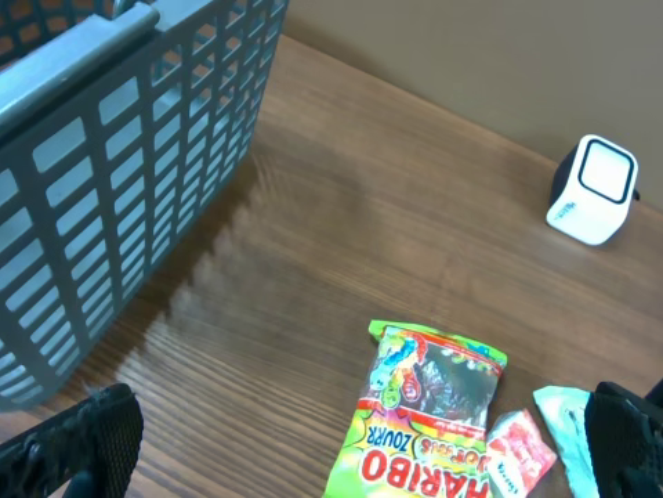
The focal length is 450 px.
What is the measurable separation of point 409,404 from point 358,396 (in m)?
0.052

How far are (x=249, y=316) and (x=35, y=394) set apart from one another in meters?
0.167

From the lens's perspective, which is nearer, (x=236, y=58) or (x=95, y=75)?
(x=95, y=75)

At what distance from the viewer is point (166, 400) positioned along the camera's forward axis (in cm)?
36.6

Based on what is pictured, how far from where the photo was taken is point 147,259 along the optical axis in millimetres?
362

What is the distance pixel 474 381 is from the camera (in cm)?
38.4

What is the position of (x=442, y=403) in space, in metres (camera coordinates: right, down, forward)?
(0.094, 0.130, 0.372)

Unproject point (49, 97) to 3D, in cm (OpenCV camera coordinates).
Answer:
(-9.6, -5.2, 16.0)

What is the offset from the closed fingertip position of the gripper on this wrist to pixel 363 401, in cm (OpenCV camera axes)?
(2.1, 9.4, 27.9)

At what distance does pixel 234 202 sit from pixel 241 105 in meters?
0.139

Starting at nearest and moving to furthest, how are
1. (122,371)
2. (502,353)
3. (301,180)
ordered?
(122,371) → (502,353) → (301,180)

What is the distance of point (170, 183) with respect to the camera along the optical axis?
320 millimetres

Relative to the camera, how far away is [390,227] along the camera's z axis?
525 millimetres

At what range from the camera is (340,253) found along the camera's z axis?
19.17 inches

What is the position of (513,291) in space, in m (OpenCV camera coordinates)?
(0.214, 0.050, 0.512)

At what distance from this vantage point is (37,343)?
10.57 inches

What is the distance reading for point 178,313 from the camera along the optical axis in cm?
41.0

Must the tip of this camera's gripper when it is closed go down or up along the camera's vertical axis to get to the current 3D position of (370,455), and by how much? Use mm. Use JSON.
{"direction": "down", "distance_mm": 126}

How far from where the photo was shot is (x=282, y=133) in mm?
575

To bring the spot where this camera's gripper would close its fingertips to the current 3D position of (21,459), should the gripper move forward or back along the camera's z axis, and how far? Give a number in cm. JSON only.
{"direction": "back", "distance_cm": 2.7}

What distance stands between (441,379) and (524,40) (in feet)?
1.538

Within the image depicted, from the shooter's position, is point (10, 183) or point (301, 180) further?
point (301, 180)

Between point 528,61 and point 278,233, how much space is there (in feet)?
1.385

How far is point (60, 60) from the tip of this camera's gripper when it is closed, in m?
0.157

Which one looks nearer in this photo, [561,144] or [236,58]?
[236,58]

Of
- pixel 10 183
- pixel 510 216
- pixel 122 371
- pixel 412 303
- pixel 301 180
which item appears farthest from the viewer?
pixel 510 216

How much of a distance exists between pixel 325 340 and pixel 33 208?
278 millimetres
